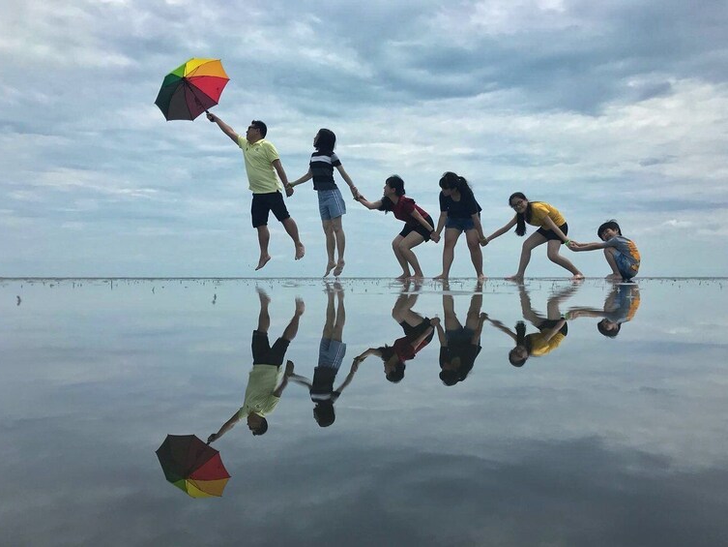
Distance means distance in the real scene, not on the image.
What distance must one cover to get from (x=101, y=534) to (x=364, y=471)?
735 millimetres

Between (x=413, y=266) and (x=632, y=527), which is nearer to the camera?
(x=632, y=527)

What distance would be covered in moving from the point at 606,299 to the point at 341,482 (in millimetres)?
8834

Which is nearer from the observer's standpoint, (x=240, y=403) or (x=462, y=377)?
(x=240, y=403)

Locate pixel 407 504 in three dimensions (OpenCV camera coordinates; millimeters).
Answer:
(115, 612, 1638)

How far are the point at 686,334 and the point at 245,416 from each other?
14.6ft

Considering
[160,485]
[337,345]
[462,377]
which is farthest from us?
[337,345]

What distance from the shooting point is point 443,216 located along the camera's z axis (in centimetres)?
1456

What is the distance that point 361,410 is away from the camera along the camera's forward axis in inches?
103

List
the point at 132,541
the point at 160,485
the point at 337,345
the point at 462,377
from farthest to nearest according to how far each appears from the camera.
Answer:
1. the point at 337,345
2. the point at 462,377
3. the point at 160,485
4. the point at 132,541

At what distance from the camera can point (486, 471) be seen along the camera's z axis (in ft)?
6.17

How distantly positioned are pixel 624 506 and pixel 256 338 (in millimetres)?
3771

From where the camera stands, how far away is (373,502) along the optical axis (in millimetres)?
1647

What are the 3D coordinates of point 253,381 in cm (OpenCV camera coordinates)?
(-58, 57, 325)

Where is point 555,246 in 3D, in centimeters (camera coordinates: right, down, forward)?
(464, -66, 1498)

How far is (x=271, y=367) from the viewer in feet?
12.0

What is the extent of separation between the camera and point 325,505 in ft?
5.36

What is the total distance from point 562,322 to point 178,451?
184 inches

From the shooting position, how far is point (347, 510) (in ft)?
5.25

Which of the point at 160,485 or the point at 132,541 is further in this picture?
the point at 160,485

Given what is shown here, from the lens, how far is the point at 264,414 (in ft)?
8.39

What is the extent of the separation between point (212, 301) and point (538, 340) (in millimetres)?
6633

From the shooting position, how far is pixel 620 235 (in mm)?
15203
